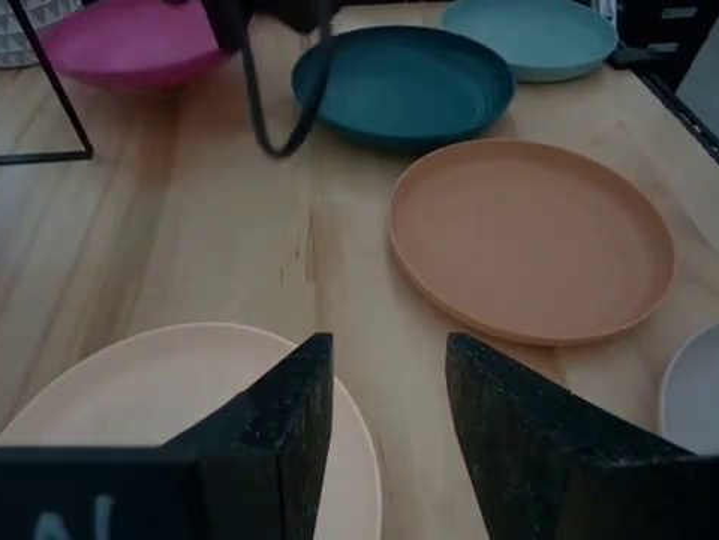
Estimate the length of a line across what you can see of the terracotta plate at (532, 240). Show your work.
Physical size ~ 18.1 cm
Edges: (392, 215), (672, 271)
Size in the image = sqrt((672 - 392)**2 + (271 - 215)**2) = 286 px
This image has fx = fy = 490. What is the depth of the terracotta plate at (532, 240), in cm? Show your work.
Distance from the camera = focal length * physical size / size in the image = 490 * 18.1 / 286 = 31.0 cm
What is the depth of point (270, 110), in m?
0.446
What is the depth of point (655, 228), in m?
0.323
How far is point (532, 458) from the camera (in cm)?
6.8
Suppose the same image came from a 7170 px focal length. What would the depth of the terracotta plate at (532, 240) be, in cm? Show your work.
Distance from the camera = focal length * physical size / size in the image = 7170 * 18.1 / 286 = 453.8 cm
